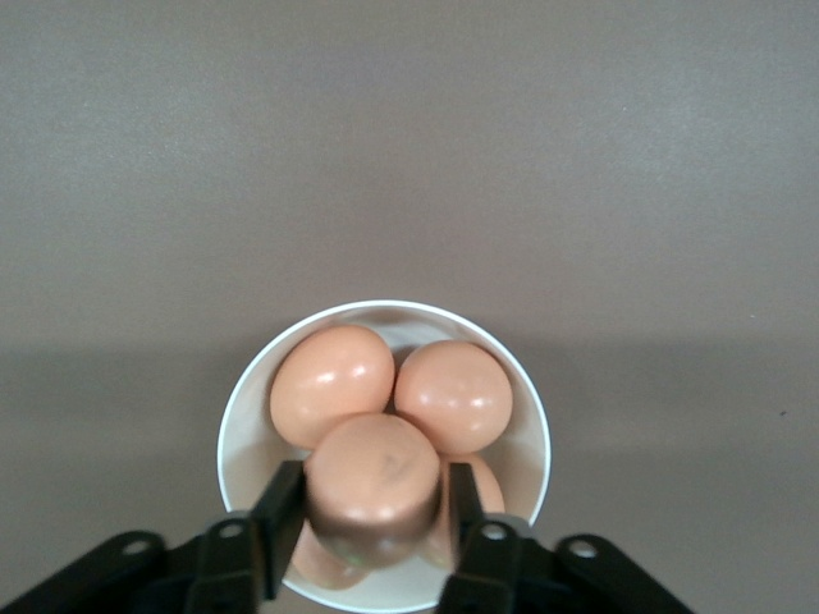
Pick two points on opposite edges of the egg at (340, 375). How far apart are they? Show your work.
Physical span ≈ 5.0 cm
Endpoints: (270, 414), (389, 349)
Span in the image = √((389 − 270)² + (414 − 349)²) = 136 px
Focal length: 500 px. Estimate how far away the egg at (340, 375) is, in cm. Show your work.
Distance = focal length × physical span / span in the image = 500 × 5.0 / 136 = 18.4 cm
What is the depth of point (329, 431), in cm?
17.8
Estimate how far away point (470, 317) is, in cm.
21.7
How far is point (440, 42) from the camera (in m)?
0.201
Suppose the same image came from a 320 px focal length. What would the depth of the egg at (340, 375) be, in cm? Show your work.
Distance = focal length × physical span / span in the image = 320 × 5.0 / 136 = 11.8 cm
